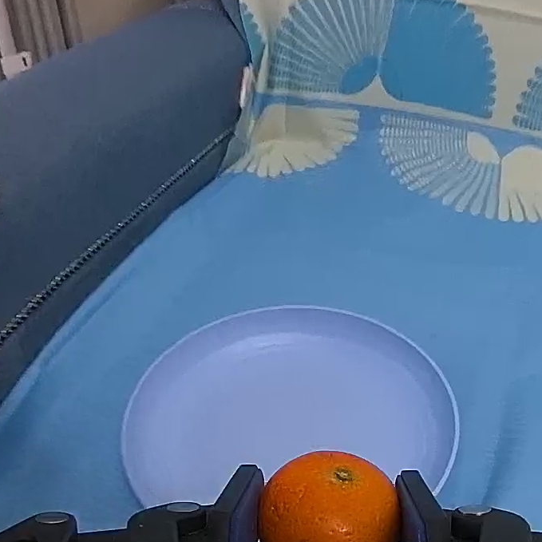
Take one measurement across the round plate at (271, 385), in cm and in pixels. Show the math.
Real size: about 20.4 cm
Edge pixels: (126, 410), (453, 394)
Apparent size = sqrt((453 - 126)^2 + (410 - 394)^2) = 327 px
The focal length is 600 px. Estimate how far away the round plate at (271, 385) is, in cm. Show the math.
Depth = focal length * real size / apparent size = 600 * 20.4 / 327 = 37.4 cm
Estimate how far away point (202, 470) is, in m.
0.349
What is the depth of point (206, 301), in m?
0.474
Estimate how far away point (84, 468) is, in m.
0.347
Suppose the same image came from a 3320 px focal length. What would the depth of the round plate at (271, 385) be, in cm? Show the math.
Depth = focal length * real size / apparent size = 3320 * 20.4 / 327 = 207.1 cm
